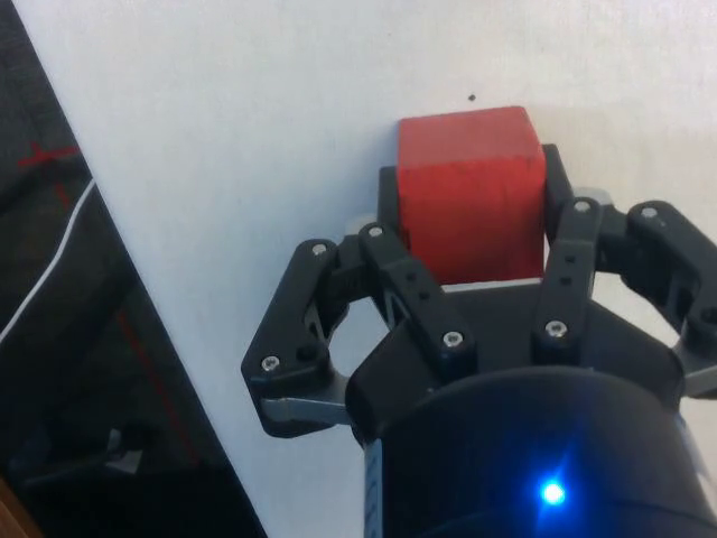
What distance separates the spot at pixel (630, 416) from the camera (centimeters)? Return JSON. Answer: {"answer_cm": 11.4}
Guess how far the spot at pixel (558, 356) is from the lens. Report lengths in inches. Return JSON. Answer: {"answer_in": 5.2}
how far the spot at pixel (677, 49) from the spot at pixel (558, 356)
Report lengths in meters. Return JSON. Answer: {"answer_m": 0.170}
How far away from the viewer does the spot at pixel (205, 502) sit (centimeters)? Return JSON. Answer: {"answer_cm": 156.6}
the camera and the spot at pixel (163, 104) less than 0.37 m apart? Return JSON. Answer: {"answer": true}
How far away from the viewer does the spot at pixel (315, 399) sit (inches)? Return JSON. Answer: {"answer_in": 6.2}
